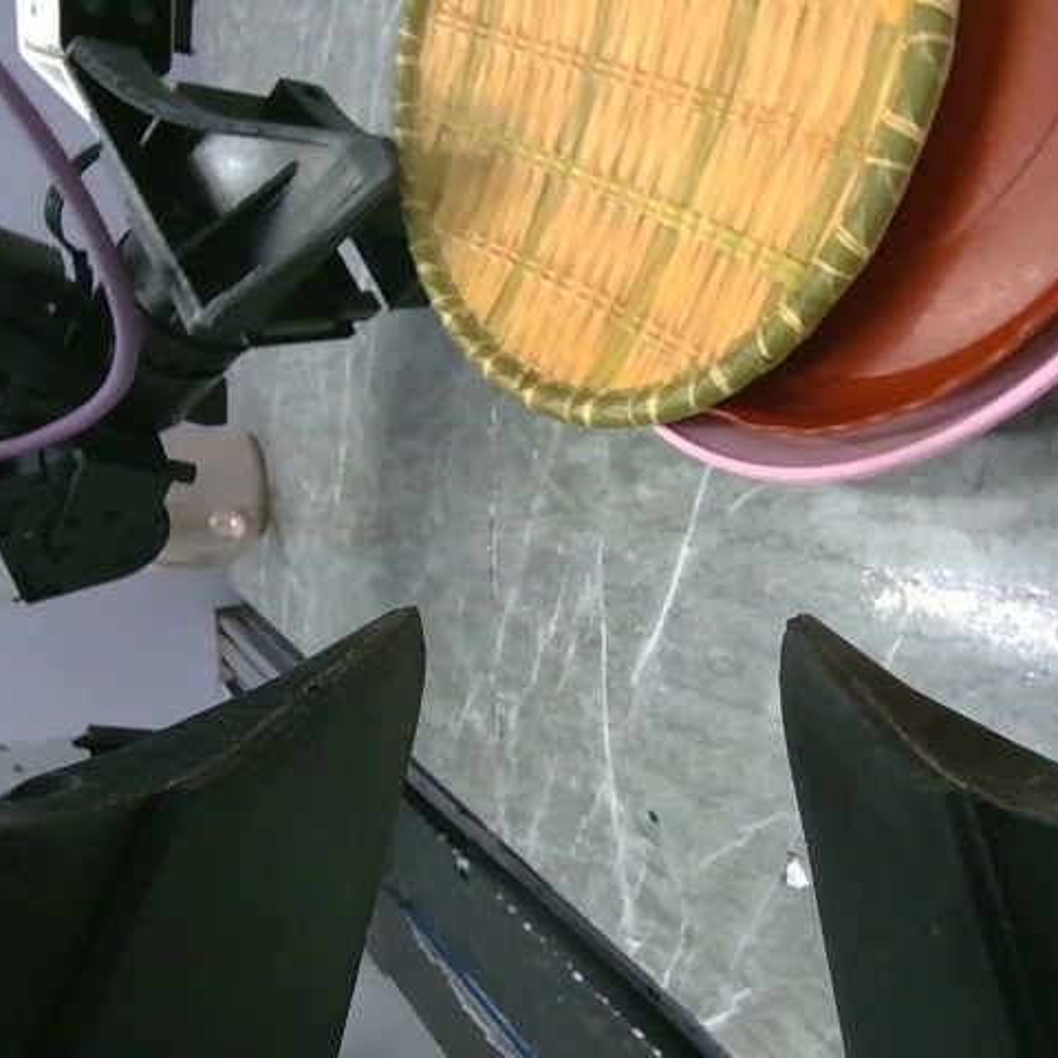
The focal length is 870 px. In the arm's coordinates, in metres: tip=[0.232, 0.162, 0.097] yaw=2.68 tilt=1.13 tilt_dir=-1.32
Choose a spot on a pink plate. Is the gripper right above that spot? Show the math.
Pink plate: at (862, 452)
Where the gripper would land: (914, 579)
Gap right in the picture ≈ 0.008 m, ignoring height (the point only appears left of the landing spot because of the viewpoint)
Gap up in the picture ≈ 0.030 m
Picture right, in the arm's axes = (cos(yaw), sin(yaw)) = (cos(2.68), sin(2.68)) = (-0.895, 0.445)
Picture up, in the arm's axes = (-sin(yaw), cos(yaw)) = (-0.445, -0.895)
Move = gap right × picture right + gap up × picture up = 0.008 × (-0.895, 0.445) + 0.030 × (-0.445, -0.895) = (-0.021, -0.023) m
Target = tip + move = (0.232, 0.162) + (-0.021, -0.023) = (0.211, 0.139) m
Length of the move = √((-0.021)² + (-0.023)²) = 0.031 m
Lined up (within 0.02 m)? 0.031 ≥ 0.02, so no
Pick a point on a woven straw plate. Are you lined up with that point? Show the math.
Woven straw plate: at (646, 186)
Where the gripper would land: (914, 579)
Gap right in the picture ≈ -0.066 m
Gap up in the picture ≈ 0.096 m
Picture right, in the arm's axes = (cos(yaw), sin(yaw)) = (cos(2.68), sin(2.68)) = (-0.895, 0.445)
Picture up, in the arm's axes = (-sin(yaw), cos(yaw)) = (-0.445, -0.895)
Move = gap right × picture right + gap up × picture up = -0.066 × (-0.895, 0.445) + 0.096 × (-0.445, -0.895) = (0.016, -0.115) m
Target = tip + move = (0.232, 0.162) + (0.016, -0.115) = (0.248, 0.047) m
Length of the move = √(0.016² + (-0.115)²) = 0.116 m
Lined up (within 0.02 m)? 0.116 ≥ 0.02, so no
